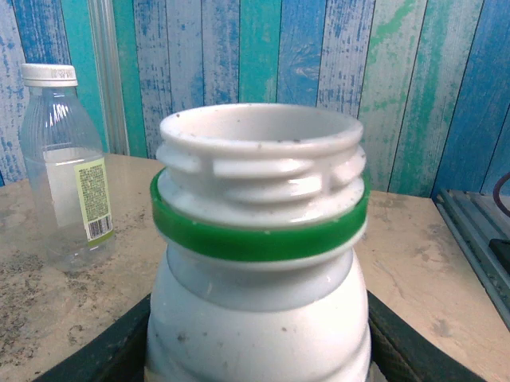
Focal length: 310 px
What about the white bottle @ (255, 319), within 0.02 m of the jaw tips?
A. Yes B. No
B.
